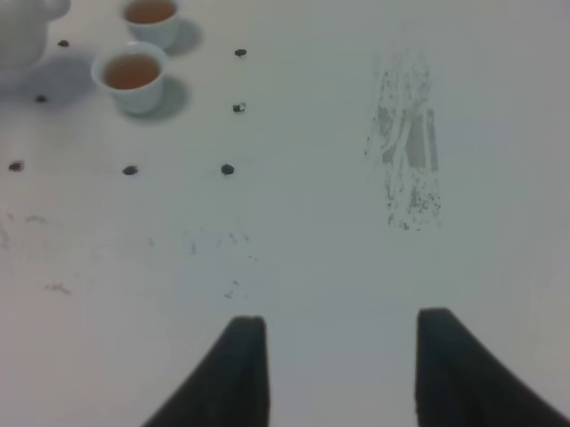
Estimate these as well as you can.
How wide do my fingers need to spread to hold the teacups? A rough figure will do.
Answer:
2 in
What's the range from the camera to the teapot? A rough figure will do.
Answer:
18 in
